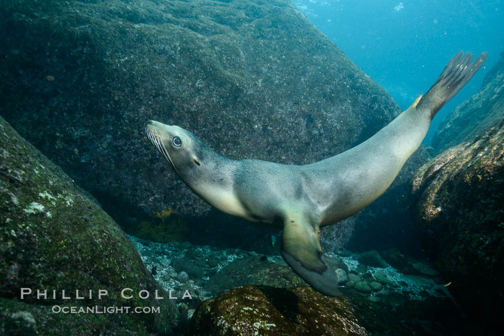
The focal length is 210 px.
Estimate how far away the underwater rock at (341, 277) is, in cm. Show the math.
Edge pixels: (339, 268), (343, 283)
Physical size ≈ 29.8 cm
Size in pixels = √((343 − 339)² + (283 − 268)²) = 16 px
Distance = focal length × physical size / size in pixels = 210 × 29.8 / 16 = 391.1 cm
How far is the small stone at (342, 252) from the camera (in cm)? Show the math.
Edge pixels: (335, 249), (350, 256)
Physical size ≈ 35.8 cm
Size in pixels = √((350 − 335)² + (256 − 249)²) = 17 px
Distance = focal length × physical size / size in pixels = 210 × 35.8 / 17 = 442.2 cm
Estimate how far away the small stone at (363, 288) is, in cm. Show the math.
Edge pixels: (353, 285), (371, 290)
Physical size ≈ 31.8 cm
Size in pixels = √((371 − 353)² + (290 − 285)²) = 19 px
Distance = focal length × physical size / size in pixels = 210 × 31.8 / 19 = 351.5 cm
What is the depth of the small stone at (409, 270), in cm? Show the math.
Edge pixels: (400, 271), (415, 271)
Physical size ≈ 31.0 cm
Size in pixels = 415 − 400 = 15 px
Distance = focal length × physical size / size in pixels = 210 × 31.0 / 15 = 434.0 cm
